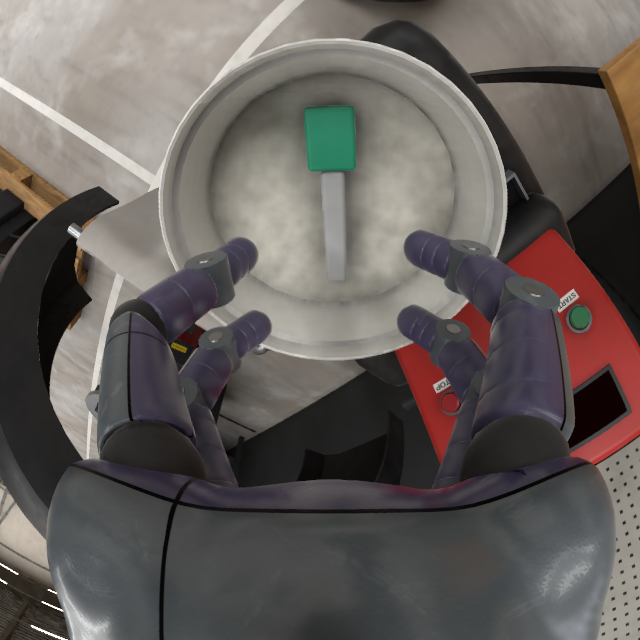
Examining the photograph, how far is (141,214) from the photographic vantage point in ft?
1.259

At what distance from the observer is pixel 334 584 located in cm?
1.9

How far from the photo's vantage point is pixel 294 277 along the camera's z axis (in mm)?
252

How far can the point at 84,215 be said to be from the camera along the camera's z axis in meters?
0.402

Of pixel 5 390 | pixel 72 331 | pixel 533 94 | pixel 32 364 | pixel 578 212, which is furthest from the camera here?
pixel 72 331

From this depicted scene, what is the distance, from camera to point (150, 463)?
0.039 meters

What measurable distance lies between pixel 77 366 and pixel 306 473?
7.683 ft

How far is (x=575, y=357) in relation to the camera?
22.2 cm

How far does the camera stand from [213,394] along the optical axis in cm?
12.2

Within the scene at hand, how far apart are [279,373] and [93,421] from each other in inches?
111.87

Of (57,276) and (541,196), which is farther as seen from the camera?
(57,276)

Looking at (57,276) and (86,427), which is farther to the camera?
(86,427)

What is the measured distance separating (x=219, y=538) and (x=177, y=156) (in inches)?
7.00

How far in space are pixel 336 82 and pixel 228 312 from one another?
0.183m

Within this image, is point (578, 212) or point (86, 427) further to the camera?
point (86, 427)

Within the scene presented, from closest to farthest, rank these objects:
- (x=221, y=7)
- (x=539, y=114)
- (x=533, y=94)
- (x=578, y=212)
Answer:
(x=221, y=7) < (x=533, y=94) < (x=539, y=114) < (x=578, y=212)

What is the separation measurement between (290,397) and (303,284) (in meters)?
1.802

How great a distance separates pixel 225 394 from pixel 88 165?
168.9 cm

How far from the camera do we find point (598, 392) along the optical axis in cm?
19.1

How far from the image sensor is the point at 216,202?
0.204 m

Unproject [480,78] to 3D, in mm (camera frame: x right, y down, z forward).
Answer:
(478, -720, 555)

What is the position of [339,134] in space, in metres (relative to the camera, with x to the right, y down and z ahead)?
(0.012, -0.116, 0.155)

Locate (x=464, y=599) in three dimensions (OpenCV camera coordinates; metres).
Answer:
(0.014, 0.027, 0.016)
